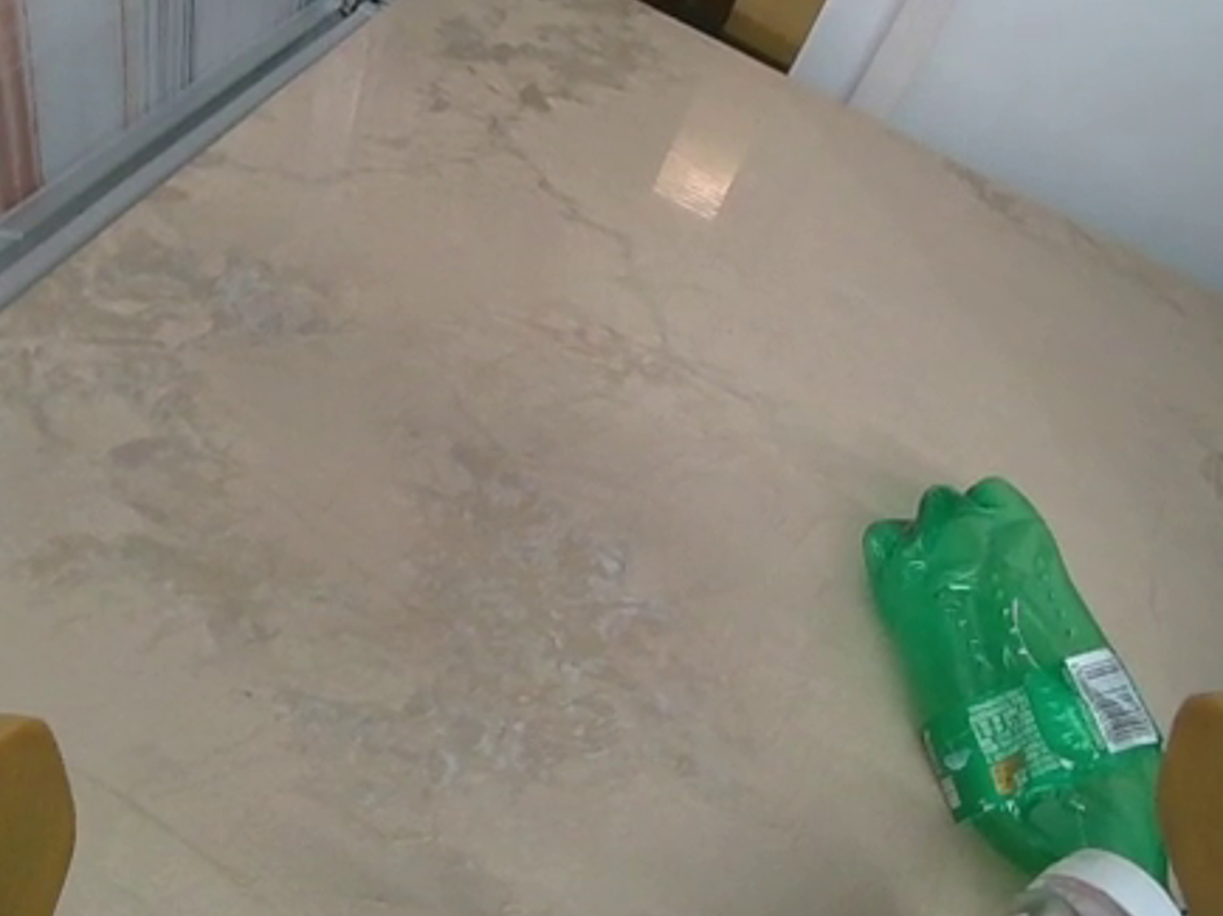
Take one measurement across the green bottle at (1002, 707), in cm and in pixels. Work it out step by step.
Real span ≈ 6.7 cm
Edge pixels: (926, 745), (1113, 652)
Span in pixels = √((1113 - 926)² + (745 - 652)²) = 209 px
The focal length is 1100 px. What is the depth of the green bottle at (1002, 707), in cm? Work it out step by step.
Distance = focal length × real span / span in pixels = 1100 × 6.7 / 209 = 35.3 cm
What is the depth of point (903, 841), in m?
0.340
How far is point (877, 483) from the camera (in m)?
0.435
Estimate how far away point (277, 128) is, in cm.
46.4
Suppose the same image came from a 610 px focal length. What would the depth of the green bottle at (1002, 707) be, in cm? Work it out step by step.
Distance = focal length × real span / span in pixels = 610 × 6.7 / 209 = 19.6 cm
